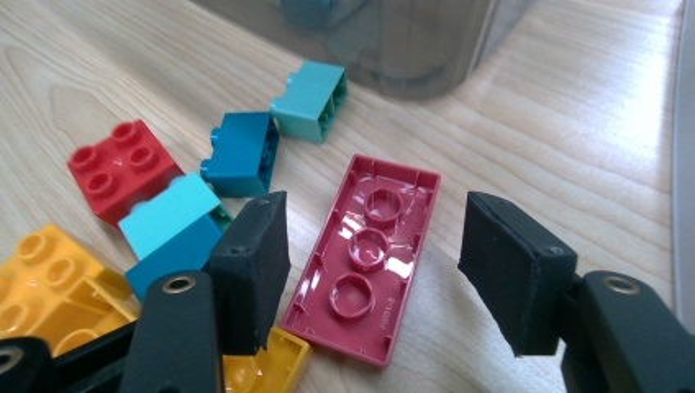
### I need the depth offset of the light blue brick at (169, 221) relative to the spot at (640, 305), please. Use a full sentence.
The front-to-back separation from the spot at (640, 305) back to the light blue brick at (169, 221) is 6.4 cm.

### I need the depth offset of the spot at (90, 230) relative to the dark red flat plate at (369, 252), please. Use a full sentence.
The front-to-back separation from the dark red flat plate at (369, 252) back to the spot at (90, 230) is 3.7 cm.

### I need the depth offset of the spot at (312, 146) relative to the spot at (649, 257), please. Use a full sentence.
The front-to-back separation from the spot at (649, 257) back to the spot at (312, 146) is 3.6 cm.

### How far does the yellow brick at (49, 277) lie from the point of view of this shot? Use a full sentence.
The depth at the yellow brick at (49, 277) is 10.9 cm.

